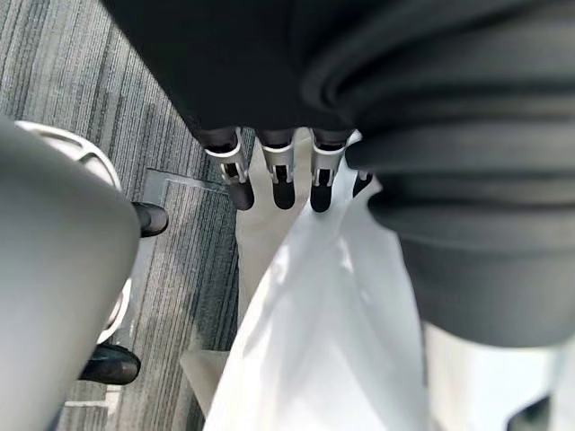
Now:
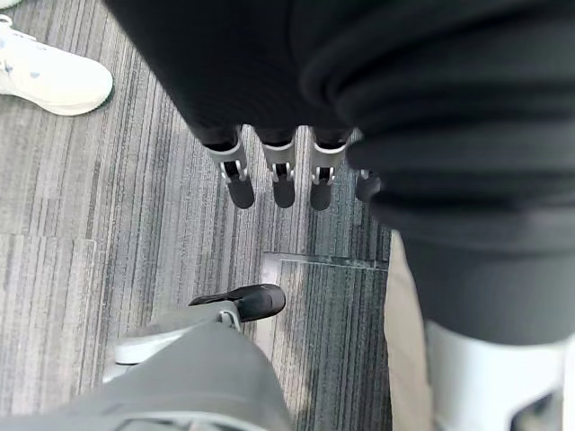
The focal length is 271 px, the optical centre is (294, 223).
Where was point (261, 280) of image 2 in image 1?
[142, 198]
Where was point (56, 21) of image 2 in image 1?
out of view
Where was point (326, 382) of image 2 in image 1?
[206, 306]
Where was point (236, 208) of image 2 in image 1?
[117, 115]
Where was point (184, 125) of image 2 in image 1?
[62, 8]
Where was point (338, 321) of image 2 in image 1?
[224, 248]
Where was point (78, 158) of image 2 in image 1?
out of view
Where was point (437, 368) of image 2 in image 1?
on the gripper
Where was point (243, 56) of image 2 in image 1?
on the gripper
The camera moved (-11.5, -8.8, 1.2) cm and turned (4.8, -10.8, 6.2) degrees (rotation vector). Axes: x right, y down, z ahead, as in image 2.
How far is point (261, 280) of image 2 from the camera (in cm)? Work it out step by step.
Match in image 1: (142, 198)
Lens distortion: small
Corrected for the turn = (142, 198) rotated by (-4.8, 10.8, -6.2) degrees = (203, 234)
Shift in x = 203 - 261 = -58 px
Pixels from centre = 203 - 294 = -91 px
Depth = (focal length × move right - pixels from centre × move ahead) / shift = (271 × (-11.5) - (-91) × 1.2) / (-58) = (-3116.5 - (-109.2)) / (-58) = -3007.3 / (-58) = 51.9 cm
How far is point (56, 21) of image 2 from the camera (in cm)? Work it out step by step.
Match in image 1: out of view, so can't triangulate
Depth by eye ≈ 51.3 cm
